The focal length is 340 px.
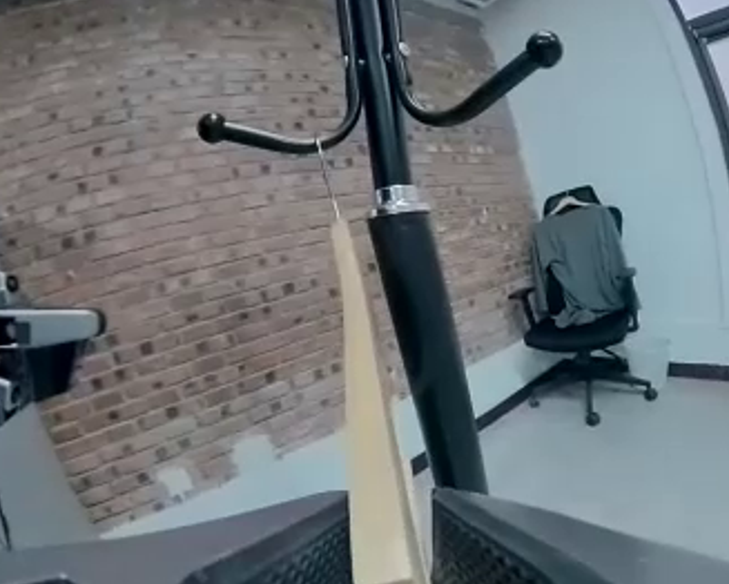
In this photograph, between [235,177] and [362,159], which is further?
[362,159]

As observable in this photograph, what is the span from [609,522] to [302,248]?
151.2 cm

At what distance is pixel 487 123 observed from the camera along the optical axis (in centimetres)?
186.0

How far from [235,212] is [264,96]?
20.14 inches

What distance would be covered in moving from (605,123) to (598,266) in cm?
82.0

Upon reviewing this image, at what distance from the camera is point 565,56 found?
158.5 centimetres

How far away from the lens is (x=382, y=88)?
9.58 inches

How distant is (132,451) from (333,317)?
895 millimetres

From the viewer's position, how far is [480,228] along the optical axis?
1.778 m

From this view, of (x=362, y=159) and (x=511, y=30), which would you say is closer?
(x=362, y=159)

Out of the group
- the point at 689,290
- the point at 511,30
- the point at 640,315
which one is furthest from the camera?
the point at 511,30

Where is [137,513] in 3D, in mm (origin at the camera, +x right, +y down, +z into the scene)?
(-836, 770, 956)

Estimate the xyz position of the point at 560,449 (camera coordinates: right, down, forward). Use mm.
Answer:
(887, 714, 1285)

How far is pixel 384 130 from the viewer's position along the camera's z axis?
0.253 metres

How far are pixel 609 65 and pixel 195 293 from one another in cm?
229.7

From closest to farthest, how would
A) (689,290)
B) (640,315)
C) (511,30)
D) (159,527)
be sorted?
(159,527)
(689,290)
(640,315)
(511,30)

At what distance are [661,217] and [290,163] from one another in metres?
1.856

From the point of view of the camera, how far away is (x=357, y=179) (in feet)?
4.755

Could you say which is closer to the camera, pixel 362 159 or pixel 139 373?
pixel 139 373

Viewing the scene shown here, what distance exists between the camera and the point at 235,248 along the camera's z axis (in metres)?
1.212

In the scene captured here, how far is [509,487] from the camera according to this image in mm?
1181

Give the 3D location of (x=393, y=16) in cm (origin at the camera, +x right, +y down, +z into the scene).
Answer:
(1.8, -22.0, 23.0)

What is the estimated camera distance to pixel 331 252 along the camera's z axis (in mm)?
1381
